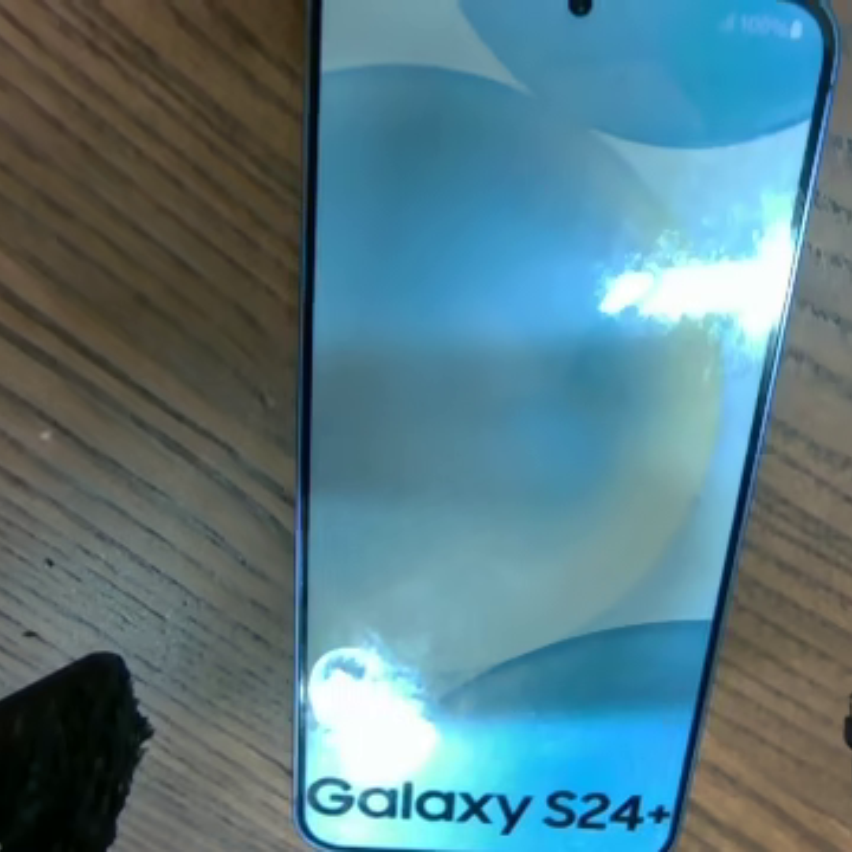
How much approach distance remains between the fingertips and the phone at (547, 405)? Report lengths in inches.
1.6 inches

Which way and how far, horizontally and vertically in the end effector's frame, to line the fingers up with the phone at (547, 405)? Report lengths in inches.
0.2 inches to the right, then 0.8 inches up

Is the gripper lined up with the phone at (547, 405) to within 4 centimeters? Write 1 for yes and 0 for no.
1

